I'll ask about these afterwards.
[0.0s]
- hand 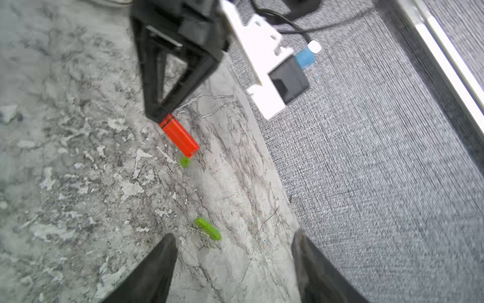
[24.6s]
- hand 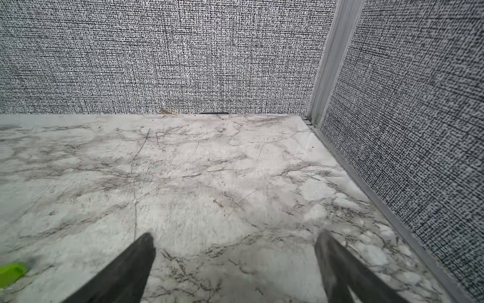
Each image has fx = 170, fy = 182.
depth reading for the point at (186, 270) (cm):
18.4
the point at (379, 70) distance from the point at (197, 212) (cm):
41.1
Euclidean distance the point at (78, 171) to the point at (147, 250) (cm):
30.3
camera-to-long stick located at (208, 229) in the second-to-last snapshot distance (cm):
32.7
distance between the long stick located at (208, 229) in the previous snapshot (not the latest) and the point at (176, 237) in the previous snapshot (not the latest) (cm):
5.8
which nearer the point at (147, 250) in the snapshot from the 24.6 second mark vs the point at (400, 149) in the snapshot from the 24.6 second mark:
point at (147, 250) in the snapshot from the 24.6 second mark
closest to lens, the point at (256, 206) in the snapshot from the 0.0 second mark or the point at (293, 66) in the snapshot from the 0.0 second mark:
point at (293, 66) in the snapshot from the 0.0 second mark
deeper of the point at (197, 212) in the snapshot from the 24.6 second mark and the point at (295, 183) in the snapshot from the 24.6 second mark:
point at (295, 183) in the snapshot from the 24.6 second mark
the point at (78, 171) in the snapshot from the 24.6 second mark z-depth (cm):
29.1
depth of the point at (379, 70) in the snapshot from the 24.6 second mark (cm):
32.8
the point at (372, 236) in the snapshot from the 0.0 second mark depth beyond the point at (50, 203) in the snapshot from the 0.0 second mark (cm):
30.9
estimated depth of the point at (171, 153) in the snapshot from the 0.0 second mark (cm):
35.4
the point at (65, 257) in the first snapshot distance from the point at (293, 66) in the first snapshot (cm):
31.4
